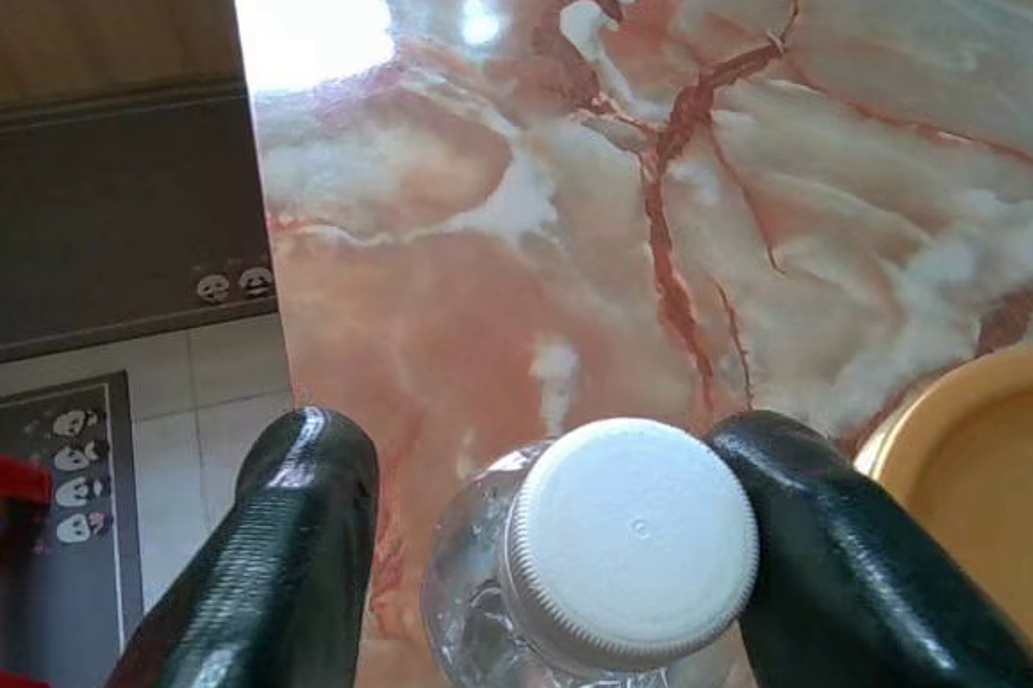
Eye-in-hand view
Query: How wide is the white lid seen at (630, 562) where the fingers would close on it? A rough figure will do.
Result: roughly 3 centimetres
